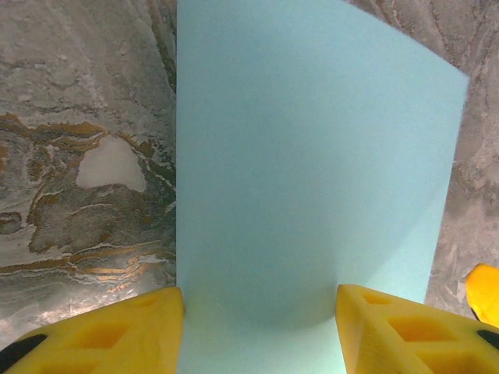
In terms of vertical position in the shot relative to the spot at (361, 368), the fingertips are further up.
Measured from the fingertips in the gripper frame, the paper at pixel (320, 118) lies 2.0 cm to the right, 4.9 cm up and 3.1 cm forward.
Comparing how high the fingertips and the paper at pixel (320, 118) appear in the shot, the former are lower.
